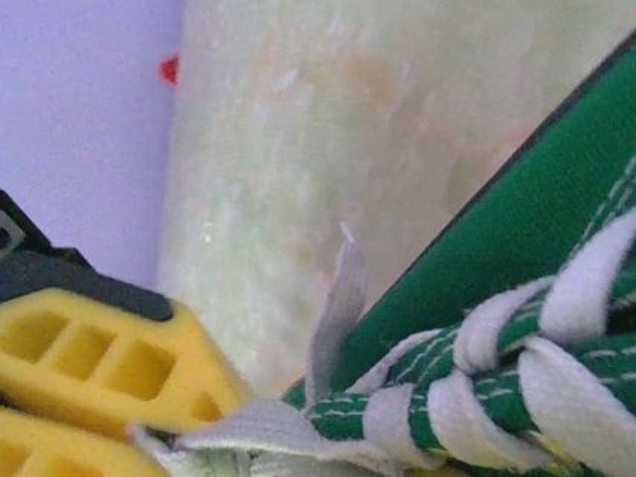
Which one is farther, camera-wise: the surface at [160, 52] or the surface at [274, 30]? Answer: The surface at [160, 52]
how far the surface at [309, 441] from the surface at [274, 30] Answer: About 25.8 centimetres
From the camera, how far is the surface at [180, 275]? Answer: About 47.3 centimetres
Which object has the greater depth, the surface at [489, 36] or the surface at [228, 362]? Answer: The surface at [489, 36]
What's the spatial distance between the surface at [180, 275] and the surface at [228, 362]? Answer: About 36.9 centimetres
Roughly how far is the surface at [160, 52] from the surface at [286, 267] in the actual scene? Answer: About 43.0 centimetres
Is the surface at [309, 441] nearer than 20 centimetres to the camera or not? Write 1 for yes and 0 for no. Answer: 1
